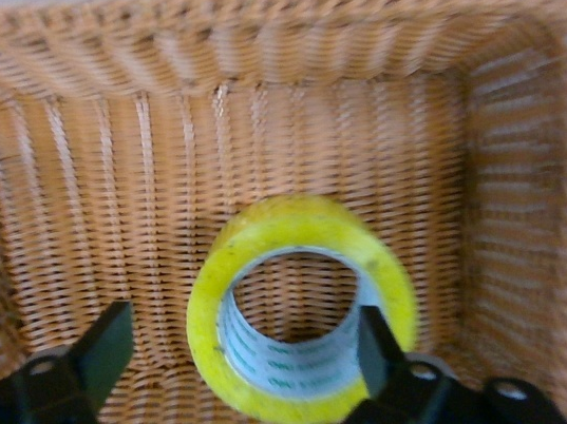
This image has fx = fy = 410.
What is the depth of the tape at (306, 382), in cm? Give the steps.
Actual size ≈ 11.3 cm
Opposite edges: (214, 391), (372, 234)
Size in the image = √((372 - 214)² + (391 - 234)²) = 223 px
Depth = focal length × actual size / size in the image = 410 × 11.3 / 223 = 20.8 cm
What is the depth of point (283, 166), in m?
0.240
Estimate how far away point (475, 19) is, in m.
0.179
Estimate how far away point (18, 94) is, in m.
0.221
